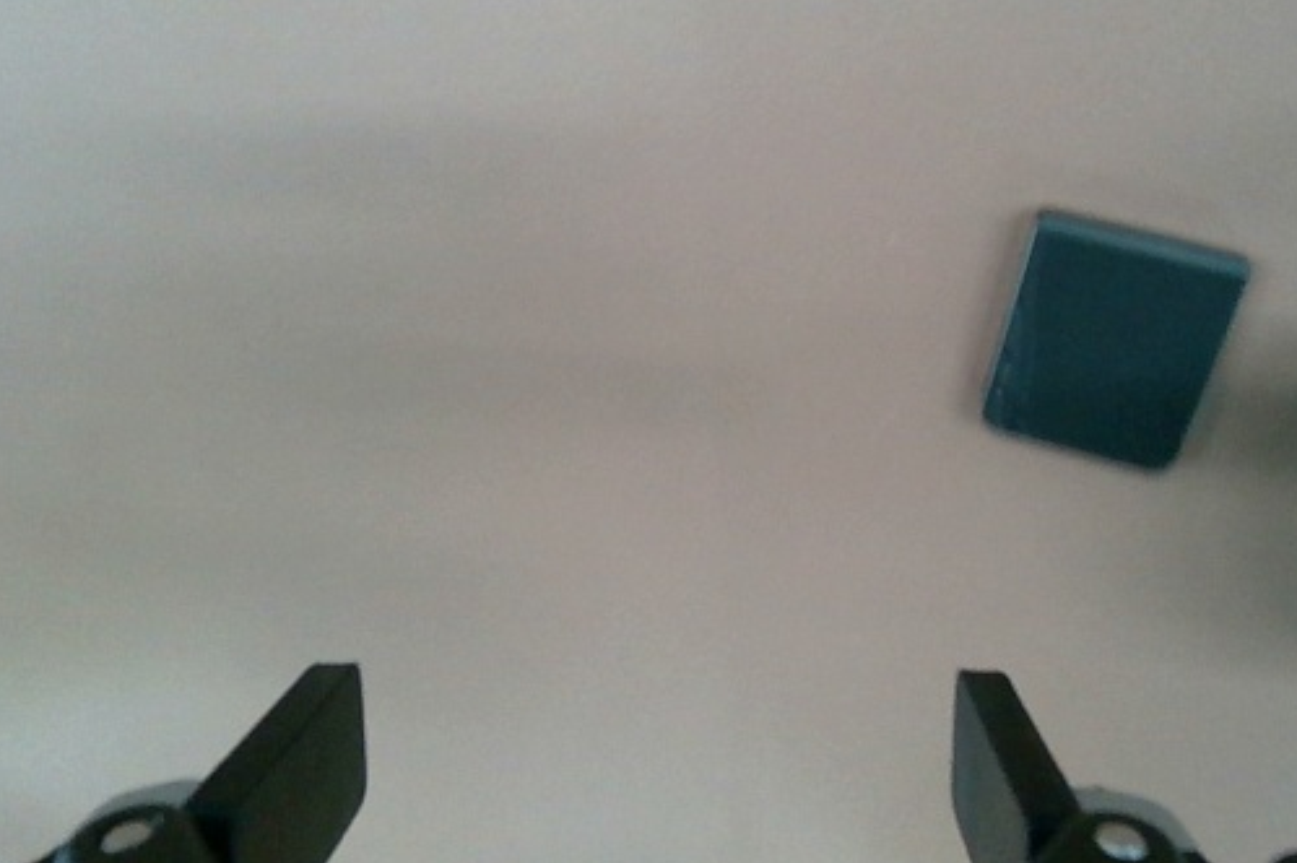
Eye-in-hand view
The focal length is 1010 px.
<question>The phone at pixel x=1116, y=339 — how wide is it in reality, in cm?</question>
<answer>The phone at pixel x=1116, y=339: about 7.5 centimeters.</answer>
